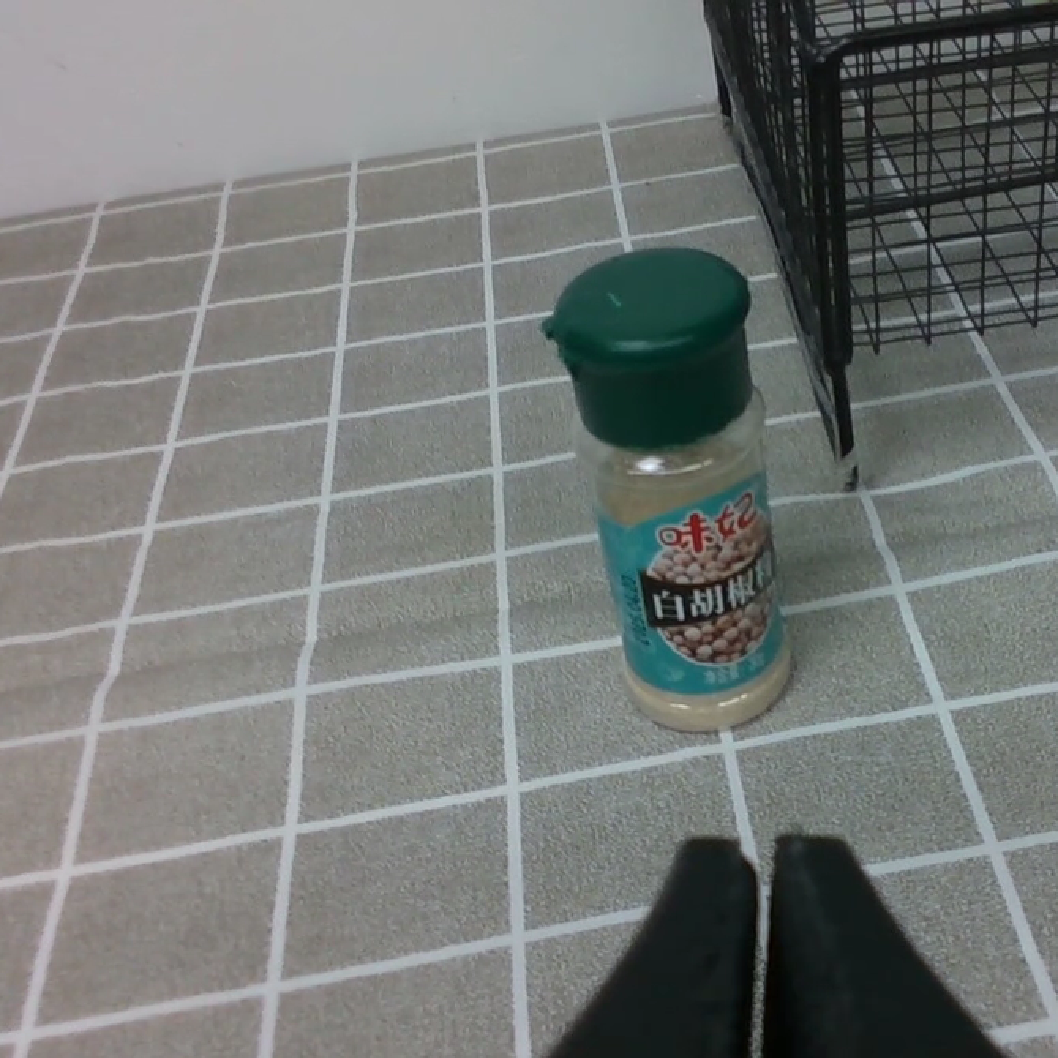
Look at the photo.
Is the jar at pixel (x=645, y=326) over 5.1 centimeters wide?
No.
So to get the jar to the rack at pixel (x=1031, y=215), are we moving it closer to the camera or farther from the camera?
Farther.
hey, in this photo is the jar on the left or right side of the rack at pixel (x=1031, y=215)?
Left.
